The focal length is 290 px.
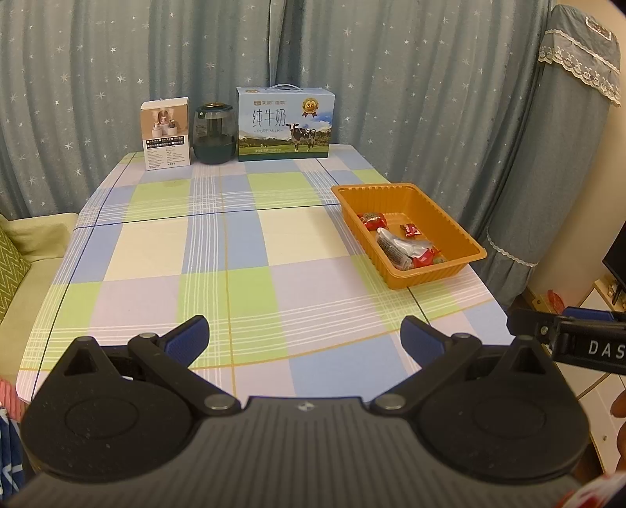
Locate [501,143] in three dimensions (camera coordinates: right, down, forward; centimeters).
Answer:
(99.6, -52.5, 116.8)

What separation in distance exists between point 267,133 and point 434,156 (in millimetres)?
856

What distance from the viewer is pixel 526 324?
0.471ft

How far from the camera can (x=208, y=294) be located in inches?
16.51

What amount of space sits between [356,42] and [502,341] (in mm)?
974

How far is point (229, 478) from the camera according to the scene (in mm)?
38

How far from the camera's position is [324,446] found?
4.7 cm

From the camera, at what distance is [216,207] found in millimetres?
603

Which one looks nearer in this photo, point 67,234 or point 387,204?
point 387,204

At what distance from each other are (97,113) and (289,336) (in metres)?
0.98

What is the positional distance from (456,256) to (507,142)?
43.74 inches

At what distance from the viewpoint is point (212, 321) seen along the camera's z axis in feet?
1.25

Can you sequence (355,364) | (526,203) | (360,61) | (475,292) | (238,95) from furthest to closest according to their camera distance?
(526,203) → (360,61) → (238,95) → (475,292) → (355,364)

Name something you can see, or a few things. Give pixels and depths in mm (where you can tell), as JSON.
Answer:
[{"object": "orange tray", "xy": [461, 238], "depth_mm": 496}, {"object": "worktop", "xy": [242, 249], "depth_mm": 505}, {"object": "silver packet", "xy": [392, 248]}]

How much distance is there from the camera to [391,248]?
47.4 centimetres

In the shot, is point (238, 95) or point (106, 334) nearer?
point (106, 334)

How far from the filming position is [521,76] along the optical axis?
927 millimetres

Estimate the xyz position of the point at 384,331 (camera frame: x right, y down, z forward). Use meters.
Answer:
(0.113, 0.120, 0.394)
